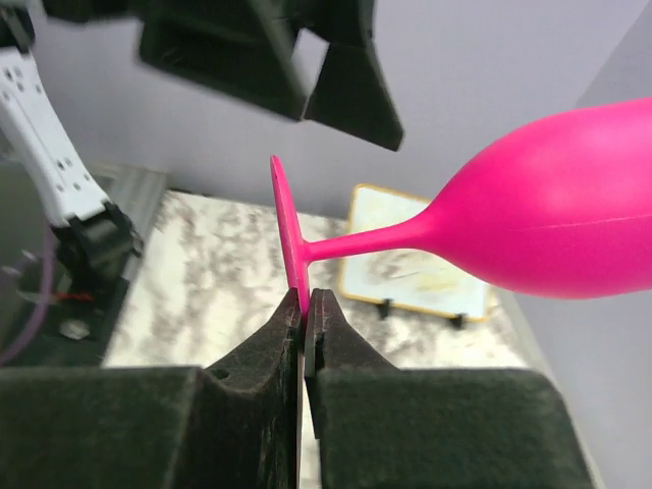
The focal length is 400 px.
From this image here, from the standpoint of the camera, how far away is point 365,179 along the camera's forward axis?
861 mm

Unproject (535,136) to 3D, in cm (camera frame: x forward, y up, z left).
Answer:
(14.4, 4.0, -7.5)

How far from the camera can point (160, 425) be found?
0.03 m

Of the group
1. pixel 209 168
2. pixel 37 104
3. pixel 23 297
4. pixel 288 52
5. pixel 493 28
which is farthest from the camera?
pixel 209 168

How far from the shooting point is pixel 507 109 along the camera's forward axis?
0.77m

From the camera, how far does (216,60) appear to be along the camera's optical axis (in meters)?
0.17

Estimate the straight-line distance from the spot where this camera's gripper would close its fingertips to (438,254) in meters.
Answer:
0.05

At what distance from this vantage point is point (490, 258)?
0.485 feet

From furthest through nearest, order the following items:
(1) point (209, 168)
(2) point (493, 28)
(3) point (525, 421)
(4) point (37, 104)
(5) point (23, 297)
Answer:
(1) point (209, 168) → (2) point (493, 28) → (5) point (23, 297) → (4) point (37, 104) → (3) point (525, 421)

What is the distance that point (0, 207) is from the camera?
658 mm

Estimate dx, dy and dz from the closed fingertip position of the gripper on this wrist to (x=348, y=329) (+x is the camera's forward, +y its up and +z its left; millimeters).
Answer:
(-48, -3, -12)

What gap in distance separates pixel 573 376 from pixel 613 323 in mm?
123

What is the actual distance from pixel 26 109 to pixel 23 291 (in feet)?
0.89

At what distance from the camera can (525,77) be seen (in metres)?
0.72

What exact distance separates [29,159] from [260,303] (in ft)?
1.22

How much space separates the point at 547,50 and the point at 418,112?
0.24m

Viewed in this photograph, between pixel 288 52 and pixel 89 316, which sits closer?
pixel 288 52

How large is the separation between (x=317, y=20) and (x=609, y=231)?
0.677 ft

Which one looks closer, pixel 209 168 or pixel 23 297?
pixel 23 297

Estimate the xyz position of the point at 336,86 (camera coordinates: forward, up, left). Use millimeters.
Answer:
(257, 103, -6)

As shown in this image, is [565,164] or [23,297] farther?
[23,297]

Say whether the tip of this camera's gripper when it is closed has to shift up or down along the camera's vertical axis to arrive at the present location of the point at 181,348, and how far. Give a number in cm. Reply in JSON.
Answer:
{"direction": "down", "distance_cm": 13.0}

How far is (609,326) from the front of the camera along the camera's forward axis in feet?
2.10

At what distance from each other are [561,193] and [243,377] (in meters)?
0.12

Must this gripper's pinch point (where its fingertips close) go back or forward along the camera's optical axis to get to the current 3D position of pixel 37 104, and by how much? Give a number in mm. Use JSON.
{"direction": "forward", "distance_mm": 302}

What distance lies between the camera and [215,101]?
71.9 cm

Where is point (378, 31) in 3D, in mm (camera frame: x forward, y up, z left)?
(651, 352, -83)
